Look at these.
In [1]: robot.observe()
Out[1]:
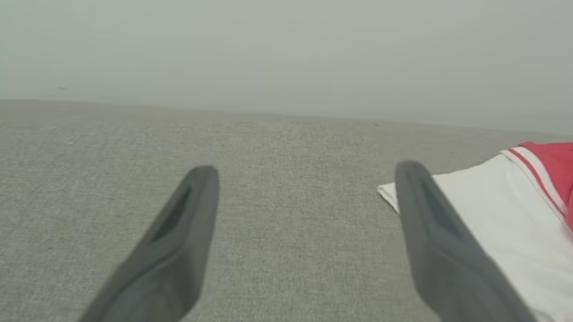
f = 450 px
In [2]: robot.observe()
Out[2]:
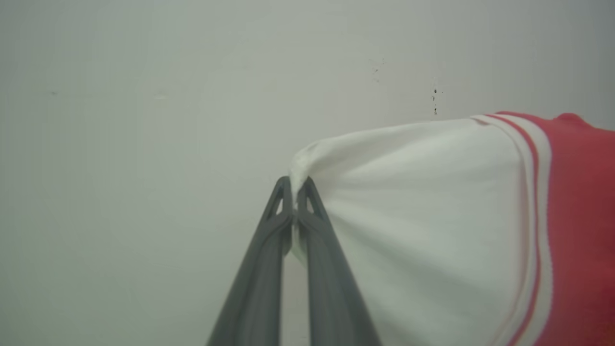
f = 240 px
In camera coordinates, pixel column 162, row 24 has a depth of 14.5 inches.
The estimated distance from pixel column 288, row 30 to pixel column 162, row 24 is 8.0 inches.
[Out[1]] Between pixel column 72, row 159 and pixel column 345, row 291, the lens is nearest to pixel column 345, row 291.
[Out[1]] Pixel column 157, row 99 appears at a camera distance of 22.9 inches.
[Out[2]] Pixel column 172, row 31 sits 14.8 inches from the camera.
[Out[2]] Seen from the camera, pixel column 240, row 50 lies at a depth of 16.0 inches.
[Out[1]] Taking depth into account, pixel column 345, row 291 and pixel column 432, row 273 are 6.4 inches apart.
